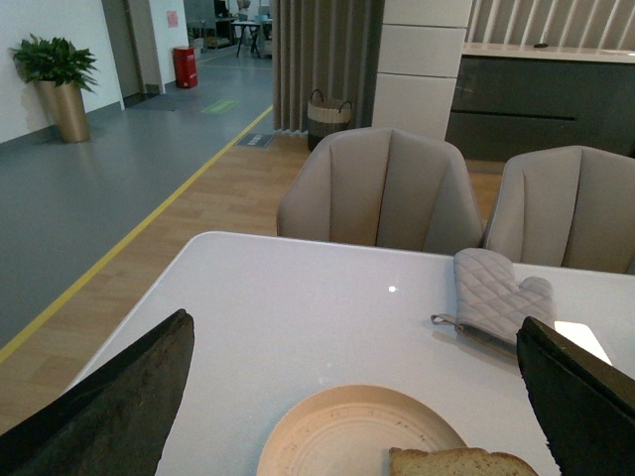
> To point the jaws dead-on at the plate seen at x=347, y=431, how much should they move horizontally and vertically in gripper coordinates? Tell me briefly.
Move 1.0 in right and 13.1 in down.
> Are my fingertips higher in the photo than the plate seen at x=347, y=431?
Yes.
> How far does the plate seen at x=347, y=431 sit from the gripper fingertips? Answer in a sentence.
The plate seen at x=347, y=431 is located 15.2 in from the end effector's fingertips.
